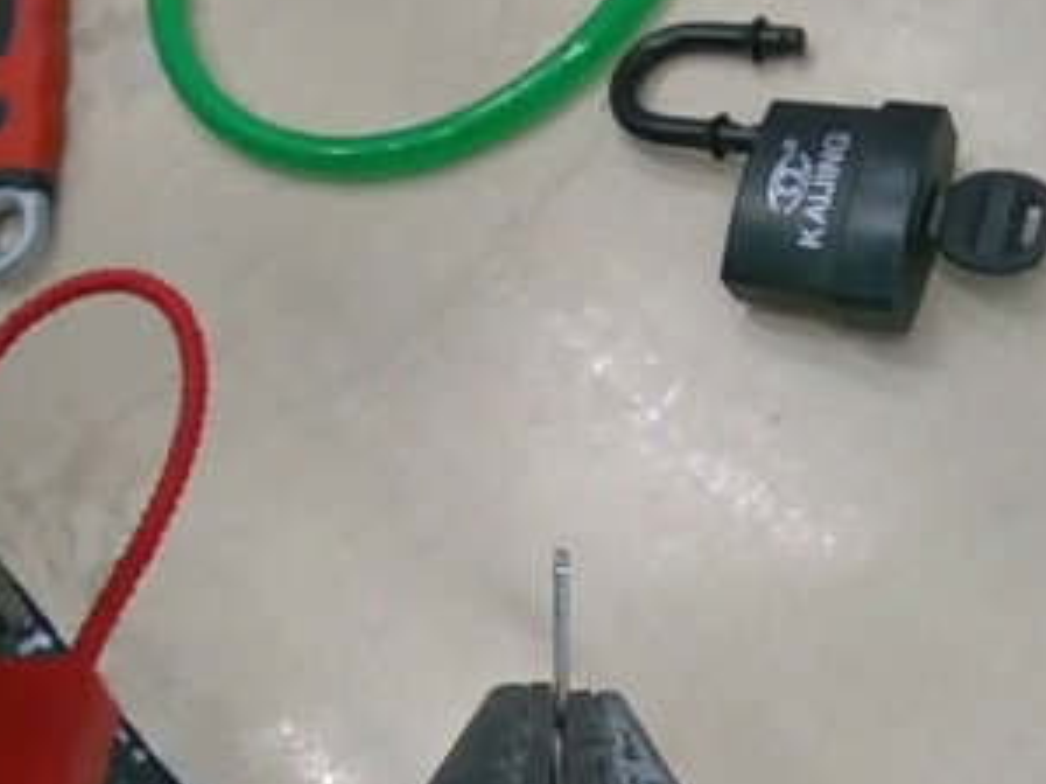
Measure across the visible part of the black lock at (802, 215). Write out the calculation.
True size ≈ 5.6 cm
Edge pixels: (756, 302), (860, 108)
Apparent size = √((860 - 756)² + (302 - 108)²) = 220 px
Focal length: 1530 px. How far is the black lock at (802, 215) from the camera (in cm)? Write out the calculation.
Depth = focal length × true size / apparent size = 1530 × 5.6 / 220 = 38.9 cm
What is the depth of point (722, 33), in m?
0.425
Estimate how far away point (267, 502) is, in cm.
44.1
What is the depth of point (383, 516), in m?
0.427
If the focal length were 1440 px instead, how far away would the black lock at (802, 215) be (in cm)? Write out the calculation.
Depth = focal length × true size / apparent size = 1440 × 5.6 / 220 = 36.7 cm
